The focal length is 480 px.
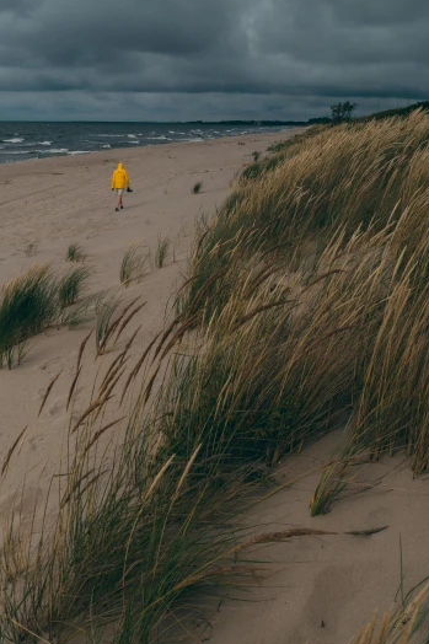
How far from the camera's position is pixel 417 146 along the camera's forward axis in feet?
20.7

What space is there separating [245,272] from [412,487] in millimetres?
1573

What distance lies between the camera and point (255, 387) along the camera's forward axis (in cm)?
219

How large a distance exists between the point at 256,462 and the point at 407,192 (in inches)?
132

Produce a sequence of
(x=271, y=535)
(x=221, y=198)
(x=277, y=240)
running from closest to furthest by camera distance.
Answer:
(x=271, y=535) → (x=277, y=240) → (x=221, y=198)

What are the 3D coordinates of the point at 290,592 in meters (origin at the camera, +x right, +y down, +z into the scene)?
(0.25, 0.89, 1.62)

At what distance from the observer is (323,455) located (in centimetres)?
212

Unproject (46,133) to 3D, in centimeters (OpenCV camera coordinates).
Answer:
(-2444, -2742, 6914)

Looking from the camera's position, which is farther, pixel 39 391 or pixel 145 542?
pixel 39 391

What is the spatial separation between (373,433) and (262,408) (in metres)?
0.48

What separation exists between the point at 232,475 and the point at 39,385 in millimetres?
2152

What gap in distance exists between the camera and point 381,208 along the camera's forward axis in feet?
14.9

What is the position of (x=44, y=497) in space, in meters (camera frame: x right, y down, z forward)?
(-0.85, 0.88, 2.42)

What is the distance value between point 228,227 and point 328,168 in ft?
5.98

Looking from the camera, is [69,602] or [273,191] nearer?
[69,602]

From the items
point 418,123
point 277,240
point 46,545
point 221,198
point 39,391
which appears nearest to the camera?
point 46,545

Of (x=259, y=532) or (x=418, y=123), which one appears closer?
(x=259, y=532)

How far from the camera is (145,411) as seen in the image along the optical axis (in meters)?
2.83

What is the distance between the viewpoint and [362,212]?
4764mm

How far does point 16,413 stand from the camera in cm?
330

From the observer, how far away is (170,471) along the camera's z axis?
1.93 metres

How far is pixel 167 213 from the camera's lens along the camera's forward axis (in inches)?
414

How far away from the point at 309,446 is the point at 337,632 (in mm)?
796
